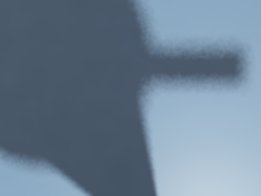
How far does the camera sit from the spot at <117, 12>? Roughly 14.3 centimeters from the viewpoint.
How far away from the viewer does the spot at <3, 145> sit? Around 14.9 centimeters.
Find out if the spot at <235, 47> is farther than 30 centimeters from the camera nope
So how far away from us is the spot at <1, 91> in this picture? It's 14.7 centimeters away.
